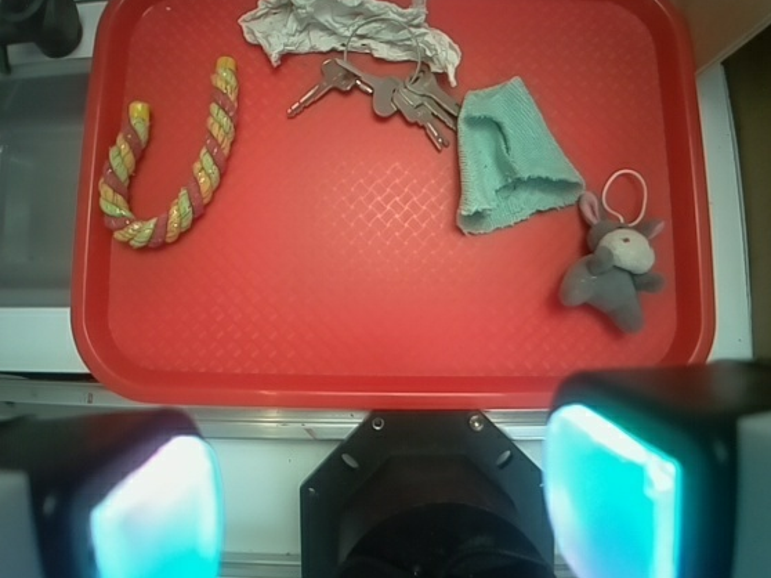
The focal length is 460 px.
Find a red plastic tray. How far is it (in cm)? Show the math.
Pixel: (382, 342)
Edges: (82, 181), (703, 181)
Apparent size = 703 - 82 = 621 px
True size ≈ 40.2 cm
Depth = focal length * true size / apparent size = 460 * 40.2 / 621 = 29.8 cm
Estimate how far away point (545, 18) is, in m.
0.312
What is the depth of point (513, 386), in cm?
28.1
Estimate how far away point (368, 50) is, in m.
0.302
